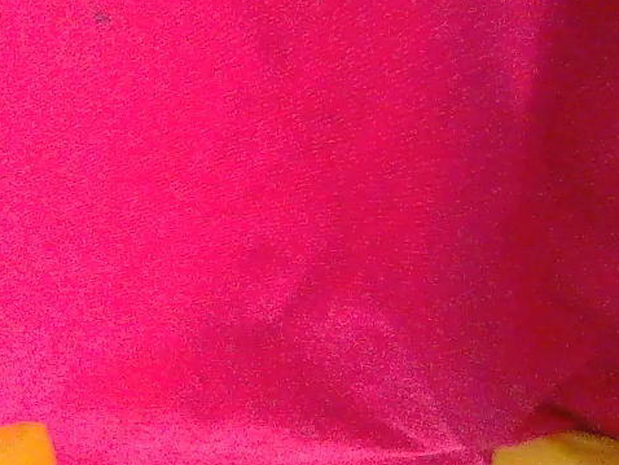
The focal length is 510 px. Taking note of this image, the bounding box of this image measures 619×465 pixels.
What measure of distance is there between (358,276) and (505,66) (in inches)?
1.53

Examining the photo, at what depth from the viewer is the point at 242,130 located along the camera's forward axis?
84 millimetres

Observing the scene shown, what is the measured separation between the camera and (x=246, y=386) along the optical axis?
0.096 meters

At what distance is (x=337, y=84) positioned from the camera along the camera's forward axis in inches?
3.11

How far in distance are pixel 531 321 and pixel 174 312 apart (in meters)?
0.061

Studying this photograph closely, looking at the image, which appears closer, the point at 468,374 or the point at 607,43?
the point at 607,43

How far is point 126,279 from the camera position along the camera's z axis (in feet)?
0.302

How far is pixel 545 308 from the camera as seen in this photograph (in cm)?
8.1

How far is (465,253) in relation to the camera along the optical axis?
3.27 inches

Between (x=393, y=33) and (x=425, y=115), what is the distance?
1.3 centimetres

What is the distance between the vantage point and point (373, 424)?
0.309 ft

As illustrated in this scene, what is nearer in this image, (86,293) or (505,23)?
(505,23)

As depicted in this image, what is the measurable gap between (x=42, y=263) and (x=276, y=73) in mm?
56

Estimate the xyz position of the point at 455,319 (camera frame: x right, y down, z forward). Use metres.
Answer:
(0.024, 0.015, 0.087)

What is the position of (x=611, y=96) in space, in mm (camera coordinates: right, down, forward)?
(38, -17, 67)

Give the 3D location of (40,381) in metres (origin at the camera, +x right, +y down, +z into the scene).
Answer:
(-0.055, 0.031, 0.099)

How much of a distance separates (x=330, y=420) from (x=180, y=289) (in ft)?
0.123

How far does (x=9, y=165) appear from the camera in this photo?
0.291ft

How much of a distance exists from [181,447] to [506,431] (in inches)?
2.46

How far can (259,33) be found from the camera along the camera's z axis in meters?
0.078
